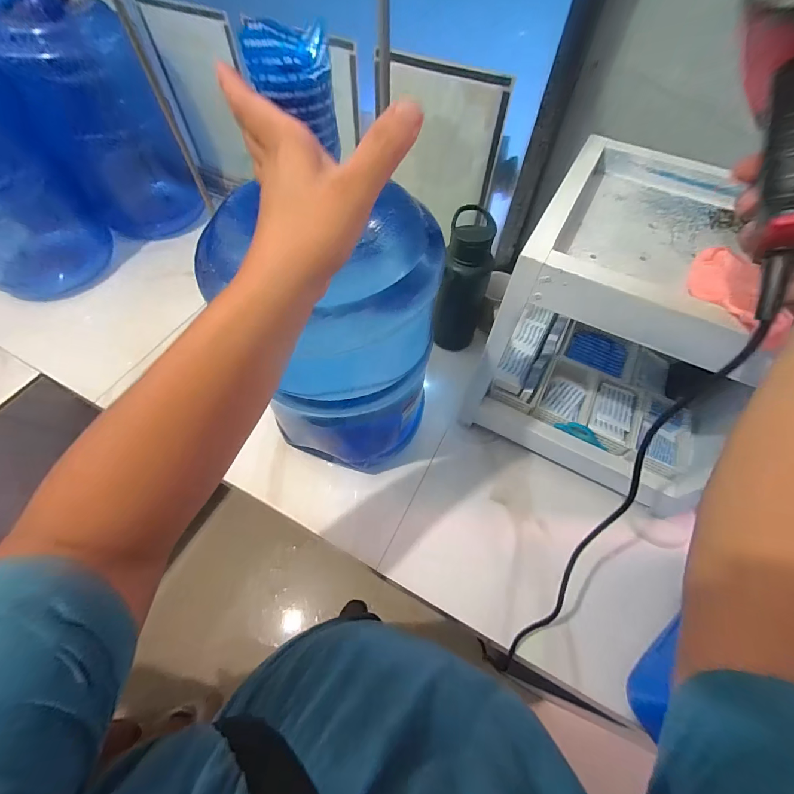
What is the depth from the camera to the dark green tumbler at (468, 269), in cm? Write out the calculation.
Edge pixels: (480, 206), (451, 351)
True size across the view ≈ 26.5 cm
Size in the image = √((480 - 451)² + (351 - 206)²) = 148 px
Focal length ≈ 370 px
Depth = focal length × true size / size in the image = 370 × 26.5 / 148 = 66.2 cm
